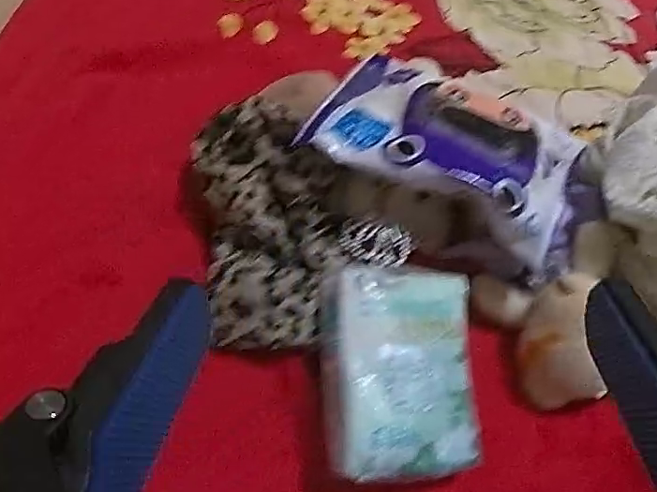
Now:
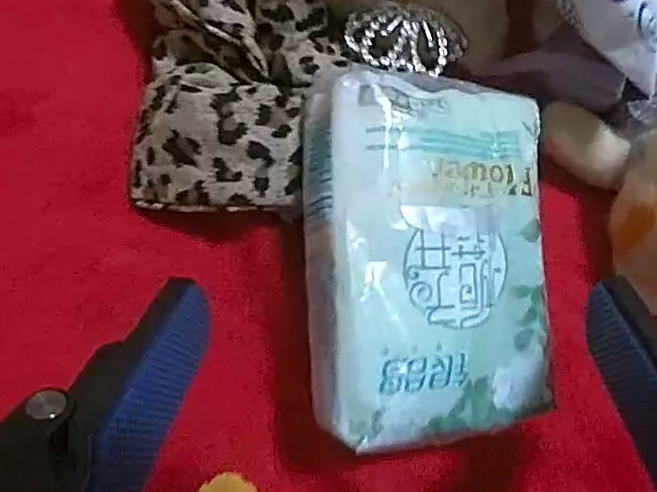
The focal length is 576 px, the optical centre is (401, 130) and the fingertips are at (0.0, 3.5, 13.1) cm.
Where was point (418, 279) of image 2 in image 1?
[391, 386]
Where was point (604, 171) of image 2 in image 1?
[513, 317]
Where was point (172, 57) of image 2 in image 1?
[228, 245]
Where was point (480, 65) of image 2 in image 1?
[431, 250]
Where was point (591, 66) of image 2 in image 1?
[501, 253]
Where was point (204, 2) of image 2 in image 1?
[251, 214]
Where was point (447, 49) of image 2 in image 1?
[407, 247]
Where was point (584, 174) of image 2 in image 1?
[499, 320]
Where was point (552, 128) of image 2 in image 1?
[477, 292]
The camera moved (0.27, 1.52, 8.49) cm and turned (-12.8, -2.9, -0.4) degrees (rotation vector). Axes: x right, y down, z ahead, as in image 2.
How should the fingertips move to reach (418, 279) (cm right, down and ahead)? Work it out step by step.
Match in image 1: (391, 386)
Lens distortion: too large to triangulate
Depth ≈ 10.8 cm
Right of the camera = (x - centre x) · depth / focal length = (418 - 401) · 10.8 / 576 = 0.3 cm
Down from the camera = (y - centre y) · depth / focal length = (279 - 130) · 10.8 / 576 = 2.8 cm
From the fingertips = (right, down, depth) - fingertips = (0.3, 2.8, 10.8) - (0.0, 3.5, 13.1) = (0.3, -0.7, -2.3) cm
Between the fingers? maybe
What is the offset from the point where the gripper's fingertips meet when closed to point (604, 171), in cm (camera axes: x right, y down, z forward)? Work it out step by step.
Match in image 1: (513, 317)
Lens distortion: small
Without the rotation = (513, 317) rotated by (12.8, 2.9, 0.4) degrees = (537, 184)
Parallax in x = 537 - 604 = -67 px
Pixels from centre = 537 - 401 = 136 px
Depth = (focal length · move right - pixels from centre · move ahead) / parallax = (576 · 0.27 - 136 · 8.49) / (-67) = (155.52 - 1154.64) / (-67) = -999.12 / (-67) = 14.9 cm
Right of the camera ≈ 5.5 cm
Down from the camera ≈ 1.1 cm
From the fingertips = (right, down, depth) - fingertips = (5.5, 1.1, 14.9) - (0.0, 3.5, 13.1) = (5.5, -2.4, 1.8) cm
Between the fingers? no
